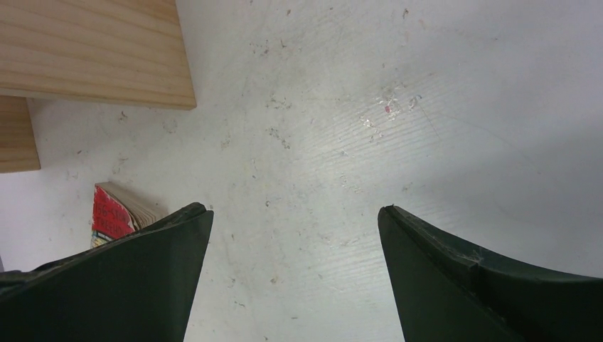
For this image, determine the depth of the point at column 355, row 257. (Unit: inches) About 11.0 inches from the camera.
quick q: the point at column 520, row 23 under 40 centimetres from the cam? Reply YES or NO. YES.
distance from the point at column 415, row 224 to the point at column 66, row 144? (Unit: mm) Straight line: 560 millimetres.
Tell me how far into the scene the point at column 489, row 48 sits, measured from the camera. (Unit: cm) Around 21.7 centimetres.
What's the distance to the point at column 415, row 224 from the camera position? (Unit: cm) Roughly 11.3 centimetres from the viewpoint.
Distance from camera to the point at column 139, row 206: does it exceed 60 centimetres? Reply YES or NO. NO.
